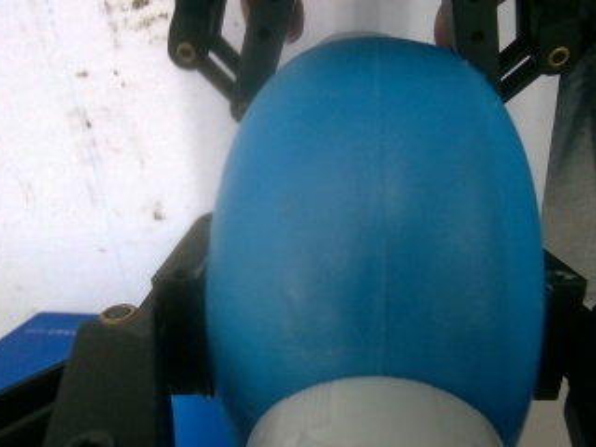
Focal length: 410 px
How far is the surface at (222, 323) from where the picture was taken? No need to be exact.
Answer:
7 centimeters
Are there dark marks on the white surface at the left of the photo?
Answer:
Yes, a few dark specks.
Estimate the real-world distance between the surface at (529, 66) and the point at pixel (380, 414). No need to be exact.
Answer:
10 centimeters
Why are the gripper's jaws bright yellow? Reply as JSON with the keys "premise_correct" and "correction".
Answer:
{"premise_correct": false, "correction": "The gripper's jaws are black, not bright yellow."}
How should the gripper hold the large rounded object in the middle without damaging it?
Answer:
Close the jaws evenly on both sides and squeeze only as firmly as needed to stop it slipping.
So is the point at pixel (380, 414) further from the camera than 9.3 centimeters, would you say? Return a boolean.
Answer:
false
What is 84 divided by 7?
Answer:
12
